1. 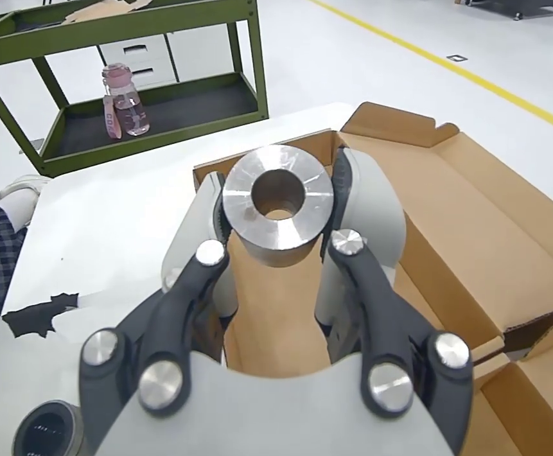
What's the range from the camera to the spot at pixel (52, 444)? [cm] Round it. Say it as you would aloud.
twenty-six centimetres

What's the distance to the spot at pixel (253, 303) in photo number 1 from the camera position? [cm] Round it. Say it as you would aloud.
thirty-six centimetres

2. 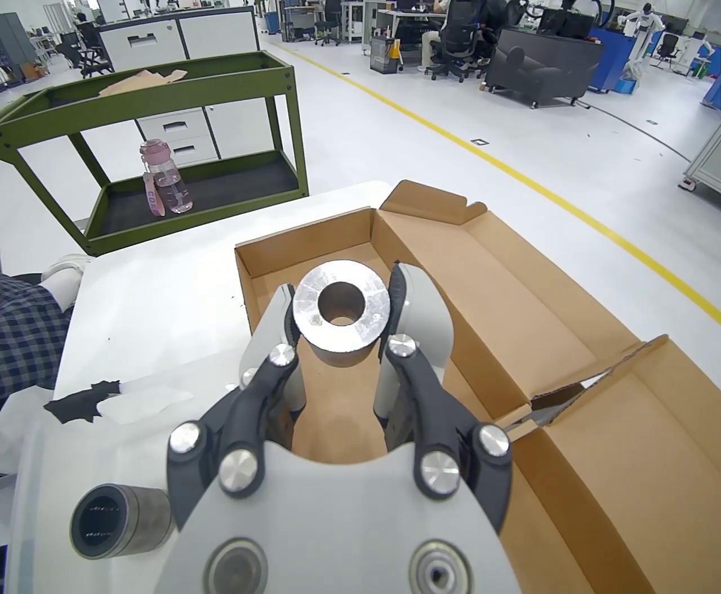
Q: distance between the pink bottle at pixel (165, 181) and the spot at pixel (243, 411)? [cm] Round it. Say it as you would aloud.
ninety-five centimetres

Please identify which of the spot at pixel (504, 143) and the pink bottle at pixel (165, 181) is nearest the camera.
the pink bottle at pixel (165, 181)

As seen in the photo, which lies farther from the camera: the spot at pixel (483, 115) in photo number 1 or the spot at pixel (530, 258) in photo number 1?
the spot at pixel (483, 115) in photo number 1

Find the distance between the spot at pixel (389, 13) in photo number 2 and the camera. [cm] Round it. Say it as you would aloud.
three hundred eighty-four centimetres

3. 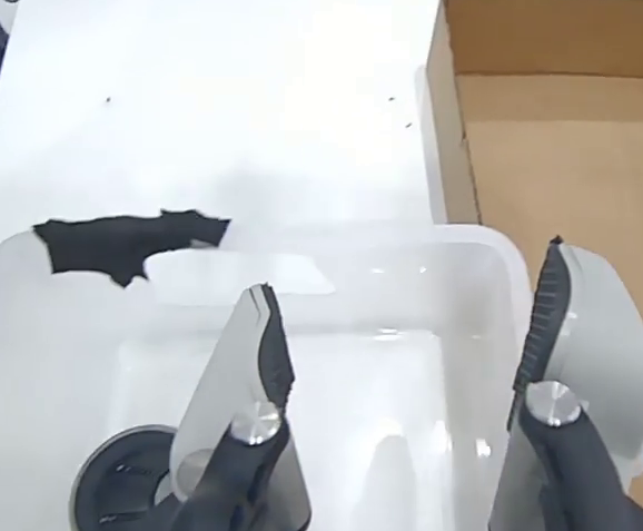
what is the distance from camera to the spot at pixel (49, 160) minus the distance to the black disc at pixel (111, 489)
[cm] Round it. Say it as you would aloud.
fourteen centimetres

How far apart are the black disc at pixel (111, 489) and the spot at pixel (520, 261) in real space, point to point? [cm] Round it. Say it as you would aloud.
seventeen centimetres

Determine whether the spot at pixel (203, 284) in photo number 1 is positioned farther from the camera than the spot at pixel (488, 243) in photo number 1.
no

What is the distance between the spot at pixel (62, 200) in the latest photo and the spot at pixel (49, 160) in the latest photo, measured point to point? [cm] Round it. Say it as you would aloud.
three centimetres

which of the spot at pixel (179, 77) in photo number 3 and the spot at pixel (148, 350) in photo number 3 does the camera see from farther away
the spot at pixel (179, 77) in photo number 3

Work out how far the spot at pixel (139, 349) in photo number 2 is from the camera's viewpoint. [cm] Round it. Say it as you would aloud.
thirty-five centimetres

